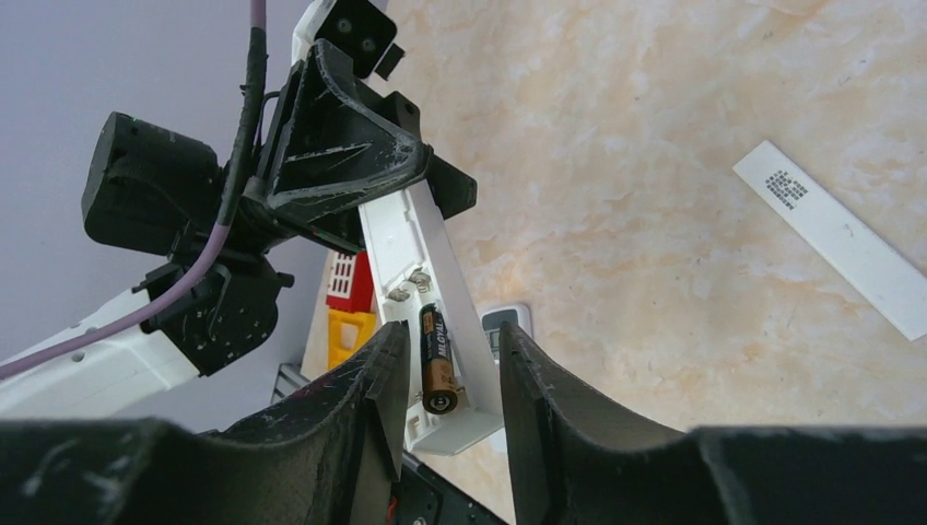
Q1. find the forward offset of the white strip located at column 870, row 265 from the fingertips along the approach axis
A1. 10.2 cm

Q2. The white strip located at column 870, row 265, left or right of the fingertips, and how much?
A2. right 25.1 cm

